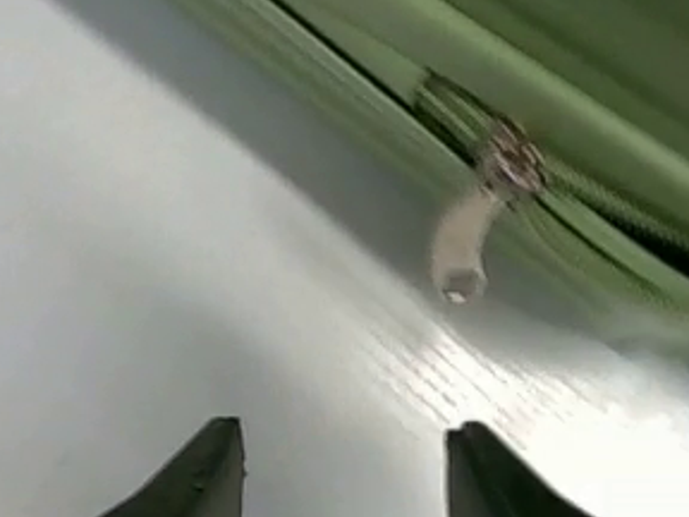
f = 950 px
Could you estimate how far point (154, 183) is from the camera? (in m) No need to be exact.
Roughly 0.30 metres

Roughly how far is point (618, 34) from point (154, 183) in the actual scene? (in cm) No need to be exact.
Roughly 19 centimetres

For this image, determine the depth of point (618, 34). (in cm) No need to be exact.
Roughly 13 centimetres

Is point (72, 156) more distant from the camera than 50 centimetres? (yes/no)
No

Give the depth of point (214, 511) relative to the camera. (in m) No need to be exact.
Roughly 0.11 metres

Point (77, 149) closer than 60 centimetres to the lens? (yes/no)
Yes

